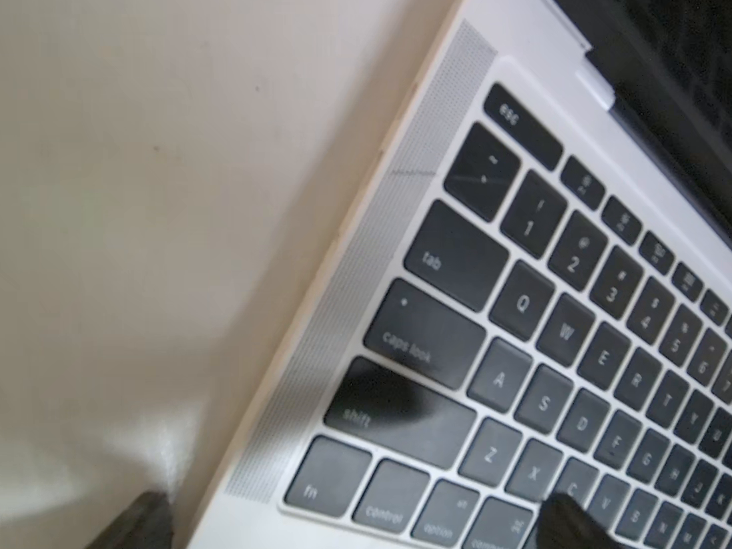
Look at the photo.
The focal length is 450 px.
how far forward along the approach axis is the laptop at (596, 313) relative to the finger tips That'd be 4.6 centimeters.
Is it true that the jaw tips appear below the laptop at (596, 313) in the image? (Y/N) Y.
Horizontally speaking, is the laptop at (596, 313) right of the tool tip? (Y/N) Y
